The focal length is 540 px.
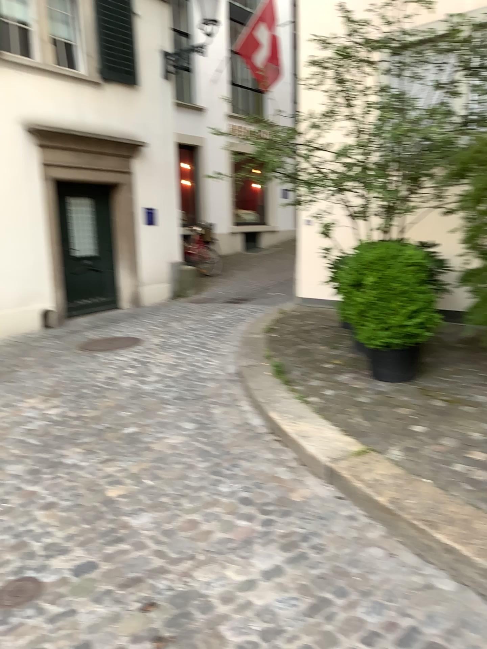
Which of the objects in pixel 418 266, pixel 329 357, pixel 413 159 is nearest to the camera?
pixel 413 159

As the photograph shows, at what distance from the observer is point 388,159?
3658mm

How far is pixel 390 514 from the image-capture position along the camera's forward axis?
2568 millimetres

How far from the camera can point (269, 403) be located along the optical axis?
13.2 ft

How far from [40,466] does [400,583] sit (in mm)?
2126

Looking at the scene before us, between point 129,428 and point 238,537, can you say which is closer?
point 238,537

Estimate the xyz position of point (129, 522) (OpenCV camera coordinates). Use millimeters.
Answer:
(-556, 965, 2617)

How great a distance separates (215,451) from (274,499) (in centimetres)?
68

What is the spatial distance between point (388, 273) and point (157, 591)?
8.83 ft

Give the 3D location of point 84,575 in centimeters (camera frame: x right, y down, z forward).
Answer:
(-67, 105, 225)

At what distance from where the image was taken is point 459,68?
13.5 ft

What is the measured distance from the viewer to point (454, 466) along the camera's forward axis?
2.83 m

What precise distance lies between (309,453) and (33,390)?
8.58ft

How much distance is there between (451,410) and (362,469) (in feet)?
3.34

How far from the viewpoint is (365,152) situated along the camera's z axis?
144 inches

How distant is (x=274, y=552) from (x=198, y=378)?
103 inches

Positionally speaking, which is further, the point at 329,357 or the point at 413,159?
the point at 329,357

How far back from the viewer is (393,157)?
3.64 metres

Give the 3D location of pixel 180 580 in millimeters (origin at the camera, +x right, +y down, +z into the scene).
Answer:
(-263, 1052, 2209)

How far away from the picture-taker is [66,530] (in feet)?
8.41

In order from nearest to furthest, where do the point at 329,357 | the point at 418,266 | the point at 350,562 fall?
the point at 350,562, the point at 418,266, the point at 329,357

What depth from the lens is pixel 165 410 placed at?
409 centimetres
